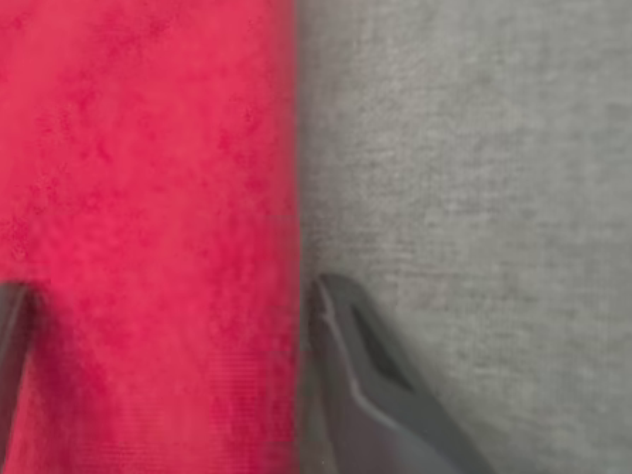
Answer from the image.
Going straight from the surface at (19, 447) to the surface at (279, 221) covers 53 mm.
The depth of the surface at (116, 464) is 94 mm.
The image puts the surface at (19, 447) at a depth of 100 mm.
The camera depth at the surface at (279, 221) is 96 mm.
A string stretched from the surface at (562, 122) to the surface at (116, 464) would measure 73 mm.
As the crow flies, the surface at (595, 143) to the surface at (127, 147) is 61 mm.
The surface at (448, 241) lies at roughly 93 mm from the camera.
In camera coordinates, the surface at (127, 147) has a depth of 102 mm.
